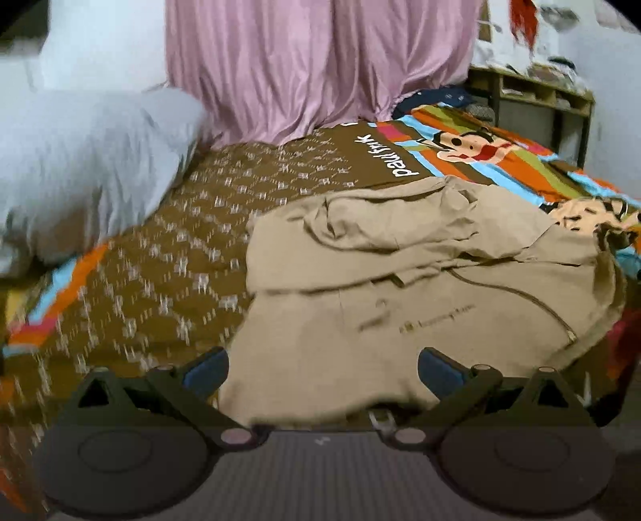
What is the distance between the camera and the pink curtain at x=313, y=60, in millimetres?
Somewhere near 1064 millimetres.
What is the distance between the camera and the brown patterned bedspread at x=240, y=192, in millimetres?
Somewhere near 731 millimetres.
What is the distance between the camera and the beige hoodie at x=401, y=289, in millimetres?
Somewhere near 362 millimetres.
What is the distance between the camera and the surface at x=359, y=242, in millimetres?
Somewhere near 454 millimetres.
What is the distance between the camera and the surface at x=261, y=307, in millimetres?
Somewhere near 375 millimetres.
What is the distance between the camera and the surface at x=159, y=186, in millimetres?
Somewhere near 724 millimetres.
